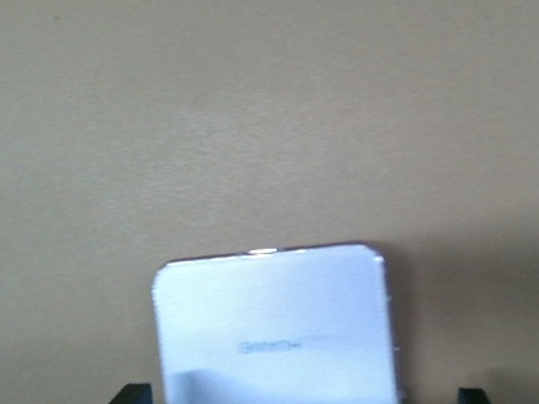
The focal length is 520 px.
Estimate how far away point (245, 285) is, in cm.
16.1
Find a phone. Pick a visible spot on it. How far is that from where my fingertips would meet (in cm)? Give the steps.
Where the fingertips would meet: pixel (310, 400), depth ≈ 16.4 cm
Phone: pixel (277, 349), depth ≈ 16.0 cm
Ahead = object depth − fingertip depth = 16.0 − 16.4 = -0.4 cm
Right of the fingertips ≈ -1.0 cm
Down from the fingertips ≈ -1.7 cm
Distance = √(ahead² + right² + down²) = √((-0.4)² + (-1.0)² + (-1.7)²) = 2.0 cm
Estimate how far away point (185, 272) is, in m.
0.163
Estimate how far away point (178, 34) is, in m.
0.182
